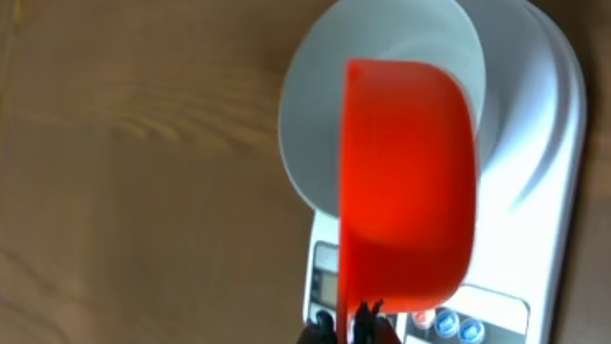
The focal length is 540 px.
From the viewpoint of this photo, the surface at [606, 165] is 25.4 cm away.
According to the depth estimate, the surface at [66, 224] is 63.7 cm from the camera.
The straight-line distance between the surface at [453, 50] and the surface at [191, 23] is 32.1 cm.
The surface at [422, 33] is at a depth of 28.0 cm.
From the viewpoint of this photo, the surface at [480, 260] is 26.9 cm away.
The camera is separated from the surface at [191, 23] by 52.1 cm.
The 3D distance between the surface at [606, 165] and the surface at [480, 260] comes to 7.8 cm.
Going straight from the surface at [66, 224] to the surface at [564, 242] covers 55.8 cm.
